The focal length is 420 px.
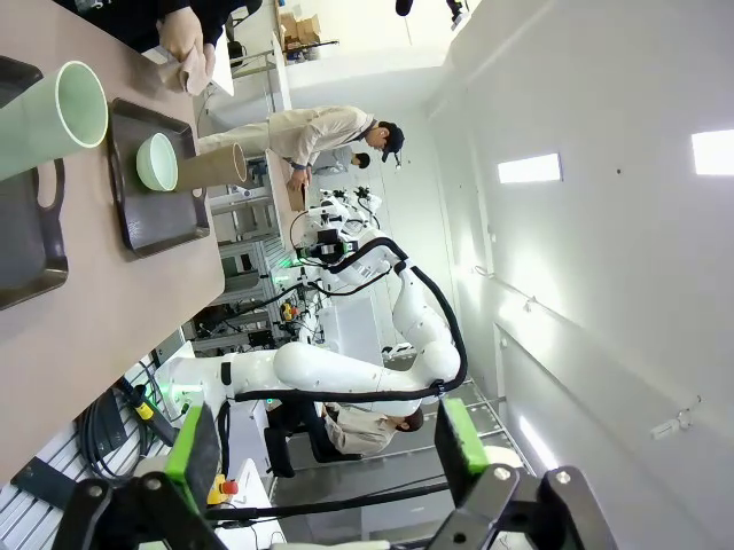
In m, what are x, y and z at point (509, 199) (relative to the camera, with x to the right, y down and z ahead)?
(1.549, -0.855, 4.018)

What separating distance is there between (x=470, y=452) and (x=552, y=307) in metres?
3.84

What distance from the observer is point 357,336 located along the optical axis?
9.217 ft

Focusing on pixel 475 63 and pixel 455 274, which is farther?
pixel 455 274

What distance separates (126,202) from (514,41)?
3.71m

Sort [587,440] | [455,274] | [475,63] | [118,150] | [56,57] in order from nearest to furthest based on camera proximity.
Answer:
[56,57] < [118,150] < [587,440] < [475,63] < [455,274]

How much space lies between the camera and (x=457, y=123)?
4878mm

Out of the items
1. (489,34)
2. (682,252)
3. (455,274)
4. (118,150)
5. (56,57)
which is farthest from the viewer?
(455,274)

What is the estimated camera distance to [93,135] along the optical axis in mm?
332

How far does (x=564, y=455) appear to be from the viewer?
3.47m

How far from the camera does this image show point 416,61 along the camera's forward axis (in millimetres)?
4491

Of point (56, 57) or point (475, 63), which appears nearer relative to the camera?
point (56, 57)

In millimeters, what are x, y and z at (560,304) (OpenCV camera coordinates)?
(1780, 183, 3382)

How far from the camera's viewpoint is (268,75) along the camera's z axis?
4.03 metres

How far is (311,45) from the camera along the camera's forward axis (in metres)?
4.11

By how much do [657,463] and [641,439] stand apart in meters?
0.24

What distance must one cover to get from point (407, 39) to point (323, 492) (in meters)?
5.23

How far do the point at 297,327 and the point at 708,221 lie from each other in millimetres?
2529

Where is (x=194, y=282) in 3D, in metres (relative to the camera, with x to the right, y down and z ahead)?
(-0.378, -0.002, 0.910)

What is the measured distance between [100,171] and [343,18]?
4.73 m

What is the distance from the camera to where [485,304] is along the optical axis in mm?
5037

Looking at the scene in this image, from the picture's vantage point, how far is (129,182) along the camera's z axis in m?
0.65
